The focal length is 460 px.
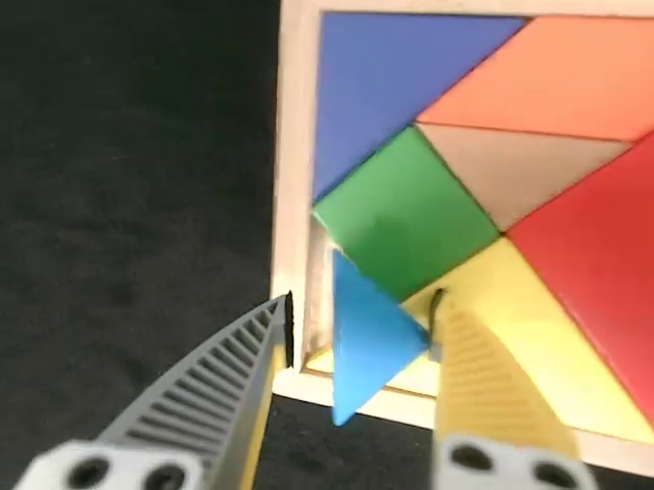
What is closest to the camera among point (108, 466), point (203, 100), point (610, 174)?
point (108, 466)

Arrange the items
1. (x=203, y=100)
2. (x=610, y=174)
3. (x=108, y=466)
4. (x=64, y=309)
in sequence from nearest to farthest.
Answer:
(x=108, y=466) → (x=610, y=174) → (x=203, y=100) → (x=64, y=309)

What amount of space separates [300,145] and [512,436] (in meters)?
0.09

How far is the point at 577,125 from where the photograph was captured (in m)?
0.11

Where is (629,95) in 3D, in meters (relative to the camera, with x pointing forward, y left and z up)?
(0.108, -0.073, 0.033)

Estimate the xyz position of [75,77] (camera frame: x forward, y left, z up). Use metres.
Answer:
(0.138, 0.071, 0.048)

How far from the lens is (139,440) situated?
0.259ft

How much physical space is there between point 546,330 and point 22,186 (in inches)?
6.48

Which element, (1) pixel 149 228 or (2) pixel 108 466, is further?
(1) pixel 149 228

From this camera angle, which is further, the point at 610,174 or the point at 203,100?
the point at 203,100

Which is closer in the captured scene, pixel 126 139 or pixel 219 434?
pixel 219 434

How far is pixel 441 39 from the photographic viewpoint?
0.374ft

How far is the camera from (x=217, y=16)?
12.5 cm

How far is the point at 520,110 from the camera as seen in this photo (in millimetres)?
114

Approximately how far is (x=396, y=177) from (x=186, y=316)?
8.1cm

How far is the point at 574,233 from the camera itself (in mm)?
116

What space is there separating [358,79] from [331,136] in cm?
1.6

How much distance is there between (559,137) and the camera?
0.11 meters

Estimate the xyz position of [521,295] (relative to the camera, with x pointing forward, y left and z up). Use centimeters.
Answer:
(12.4, -5.4, -1.5)

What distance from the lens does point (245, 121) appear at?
0.13 metres

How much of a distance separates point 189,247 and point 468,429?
0.313 feet

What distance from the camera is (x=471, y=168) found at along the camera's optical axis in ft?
0.39

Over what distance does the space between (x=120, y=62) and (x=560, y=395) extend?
0.507 ft
